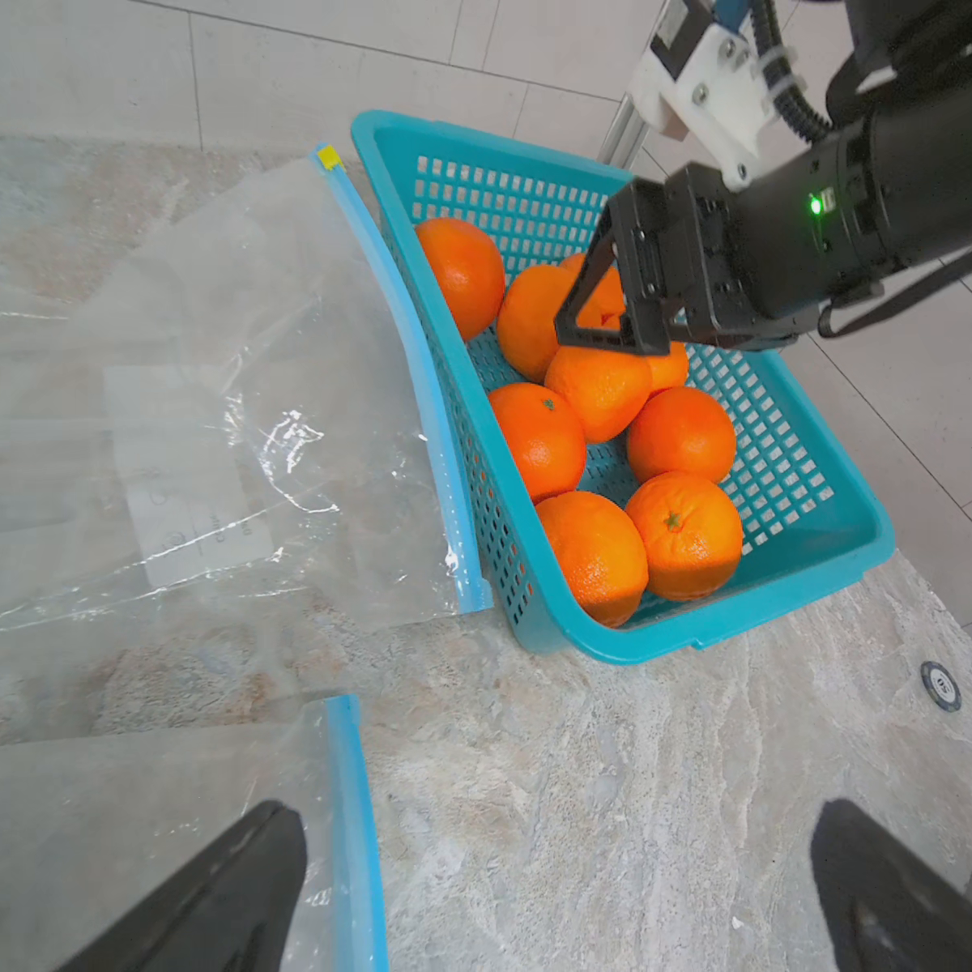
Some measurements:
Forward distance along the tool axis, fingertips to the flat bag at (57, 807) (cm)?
6.8 cm.

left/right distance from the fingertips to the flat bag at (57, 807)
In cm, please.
About 18.8 cm to the left.

